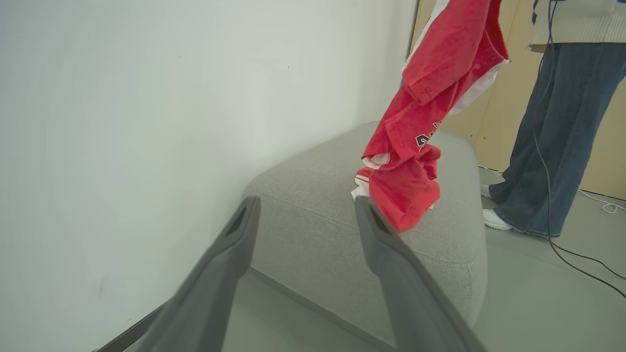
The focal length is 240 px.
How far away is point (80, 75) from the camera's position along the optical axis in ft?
1.11

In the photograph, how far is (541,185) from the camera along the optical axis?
36.27 inches

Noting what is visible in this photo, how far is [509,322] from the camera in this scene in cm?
64.6

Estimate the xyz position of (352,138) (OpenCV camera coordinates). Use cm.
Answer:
(15.4, -11.9, 93.1)

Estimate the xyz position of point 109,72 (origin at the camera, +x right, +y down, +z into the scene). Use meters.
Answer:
(-0.327, -0.156, 0.370)

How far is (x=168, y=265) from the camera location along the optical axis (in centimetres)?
56.4

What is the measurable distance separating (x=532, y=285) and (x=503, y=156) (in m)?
1.30

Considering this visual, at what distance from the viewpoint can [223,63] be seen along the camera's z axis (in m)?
0.54

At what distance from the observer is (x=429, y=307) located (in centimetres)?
5.9

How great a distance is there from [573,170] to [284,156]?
1.06 meters

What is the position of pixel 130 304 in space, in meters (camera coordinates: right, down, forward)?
(-0.403, 0.301, 0.506)

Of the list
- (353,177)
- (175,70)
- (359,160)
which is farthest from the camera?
(359,160)

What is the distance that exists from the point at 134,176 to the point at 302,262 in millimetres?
378

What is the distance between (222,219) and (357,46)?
0.89 m

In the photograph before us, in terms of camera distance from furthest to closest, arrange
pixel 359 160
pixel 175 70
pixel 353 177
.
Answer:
pixel 359 160 → pixel 353 177 → pixel 175 70

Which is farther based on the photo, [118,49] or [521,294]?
[521,294]

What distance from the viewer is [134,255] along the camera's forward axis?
1.598 feet

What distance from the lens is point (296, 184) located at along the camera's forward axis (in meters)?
0.56

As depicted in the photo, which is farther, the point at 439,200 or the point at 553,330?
the point at 553,330

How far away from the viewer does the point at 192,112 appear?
508 millimetres

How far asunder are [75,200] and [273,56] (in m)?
0.54

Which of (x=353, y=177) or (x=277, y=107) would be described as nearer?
(x=353, y=177)

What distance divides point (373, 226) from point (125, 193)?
518 millimetres
